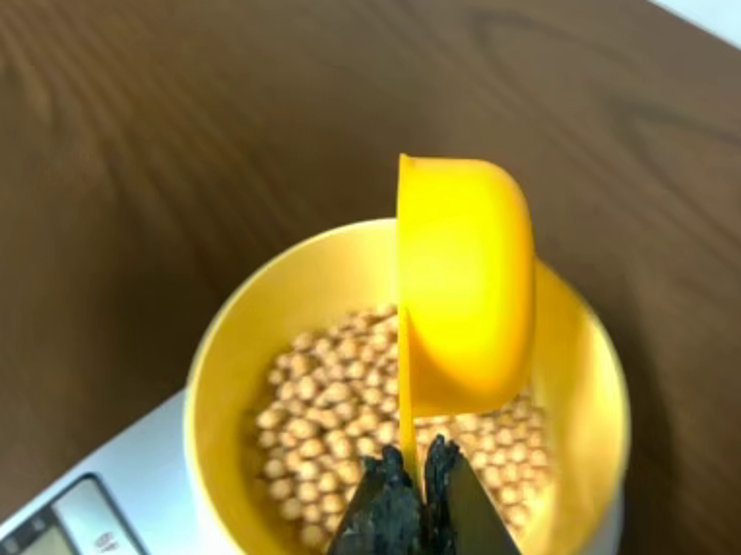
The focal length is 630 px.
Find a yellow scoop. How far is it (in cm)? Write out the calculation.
Location: (462, 301)
Edge pixels: (397, 310), (535, 307)
Span in the image = √((535 − 397)² + (310 − 307)²) = 138 px
True span ≈ 2.8 cm
Depth = focal length × true span / span in the image = 630 × 2.8 / 138 = 12.8 cm
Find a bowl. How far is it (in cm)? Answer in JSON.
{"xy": [602, 389], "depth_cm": 17.6}
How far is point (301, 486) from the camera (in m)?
0.184
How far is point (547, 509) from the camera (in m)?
0.188
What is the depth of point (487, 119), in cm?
35.0
